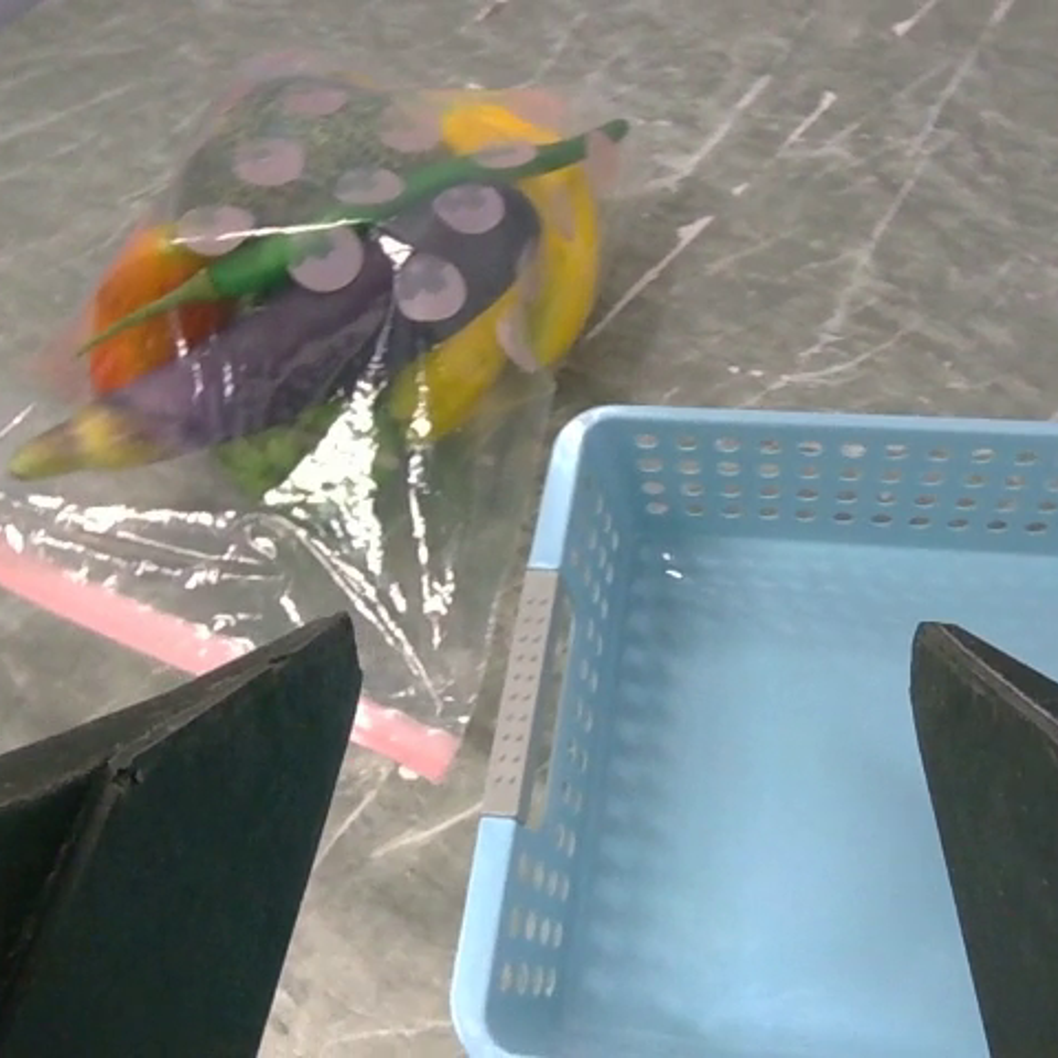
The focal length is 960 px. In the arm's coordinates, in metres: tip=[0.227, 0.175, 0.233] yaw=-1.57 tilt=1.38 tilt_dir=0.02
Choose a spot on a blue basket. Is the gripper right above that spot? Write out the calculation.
Blue basket: at (710, 909)
Spot straight below the gripper: (720, 876)
Offset right in the picture ≈ -0.004 m
Offset up in the picture ≈ -0.010 m
Picture right, in the arm's axes = (cos(yaw), sin(yaw)) = (cos(-1.57), sin(-1.57)) = (0.001, -1.000)
Picture up, in the arm's axes = (-sin(yaw), cos(yaw)) = (1.000, 0.001)
Move = offset right × picture right + offset up × picture up = -0.004 × (0.001, -1.000) + (-0.010) × (1.000, 0.001) = (-0.010, 0.004) m
Goal = tip + move = (0.227, 0.175) + (-0.010, 0.004) = (0.217, 0.179) m
Length of the move = √((-0.010)² + 0.004²) = 0.011 m
Lined up (within 0.02 m)? 0.011 < 0.02, so yes
